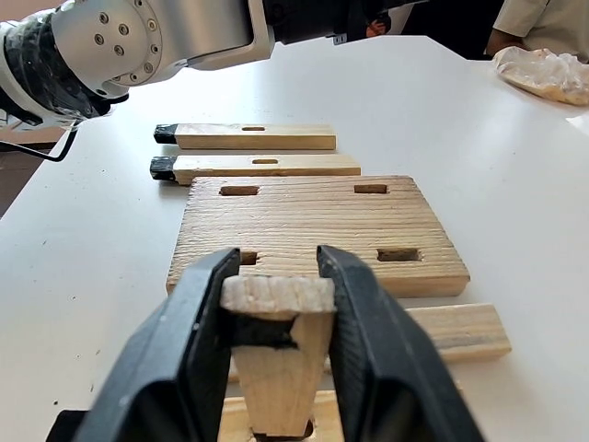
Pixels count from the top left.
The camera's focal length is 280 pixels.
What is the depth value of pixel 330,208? 10.1 inches.
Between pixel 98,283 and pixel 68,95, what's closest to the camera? The nearer one is pixel 68,95.
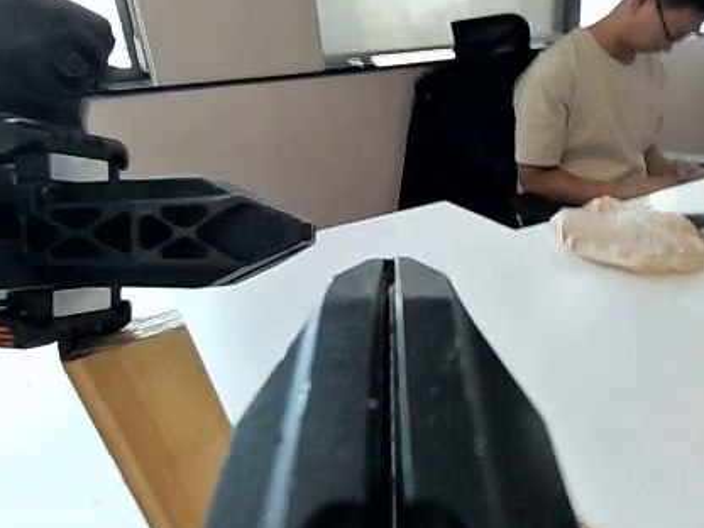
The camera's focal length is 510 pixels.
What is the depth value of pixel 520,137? 47.8 inches.
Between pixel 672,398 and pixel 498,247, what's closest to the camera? The nearer one is pixel 672,398.
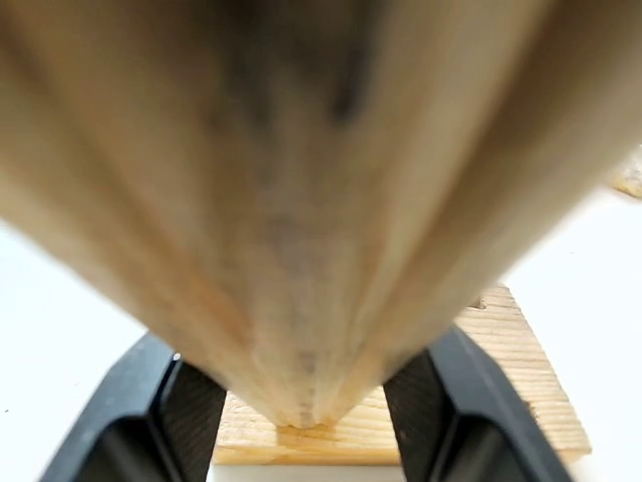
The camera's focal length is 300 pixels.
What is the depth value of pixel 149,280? 1.9 inches.
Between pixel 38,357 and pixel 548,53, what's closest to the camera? The nearer one is pixel 548,53.
